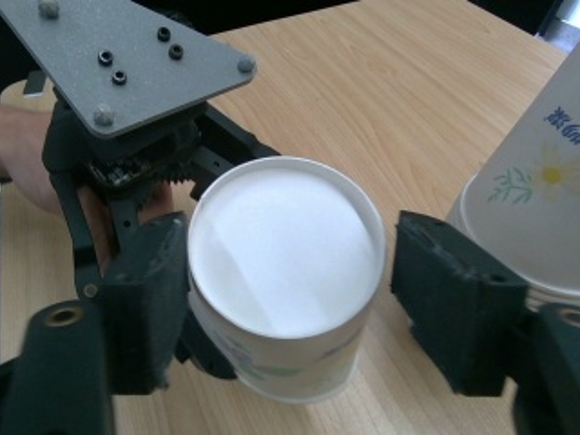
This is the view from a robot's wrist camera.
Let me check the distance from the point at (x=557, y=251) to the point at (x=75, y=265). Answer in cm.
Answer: 18.3
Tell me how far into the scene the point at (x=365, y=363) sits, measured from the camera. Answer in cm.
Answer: 23.8
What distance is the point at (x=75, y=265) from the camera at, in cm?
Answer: 15.2
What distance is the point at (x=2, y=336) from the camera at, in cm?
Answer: 24.1
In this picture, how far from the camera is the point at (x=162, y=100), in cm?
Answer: 11.9
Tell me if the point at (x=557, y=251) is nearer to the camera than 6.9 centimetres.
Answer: no
